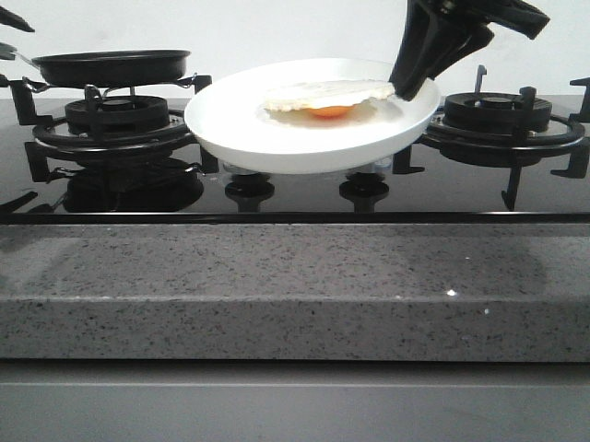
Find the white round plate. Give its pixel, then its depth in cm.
(226, 109), 37.8 cm
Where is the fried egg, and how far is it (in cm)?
(324, 98), 30.3 cm
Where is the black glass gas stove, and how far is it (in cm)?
(104, 156), 44.9 cm
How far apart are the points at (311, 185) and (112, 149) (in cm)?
44.5
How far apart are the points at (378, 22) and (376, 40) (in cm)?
2.7
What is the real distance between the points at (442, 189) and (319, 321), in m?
0.306
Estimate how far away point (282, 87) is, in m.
0.410
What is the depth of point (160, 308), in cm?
23.4
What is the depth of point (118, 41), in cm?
76.1
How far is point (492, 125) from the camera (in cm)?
47.0
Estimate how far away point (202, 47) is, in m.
0.759
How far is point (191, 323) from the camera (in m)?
0.237
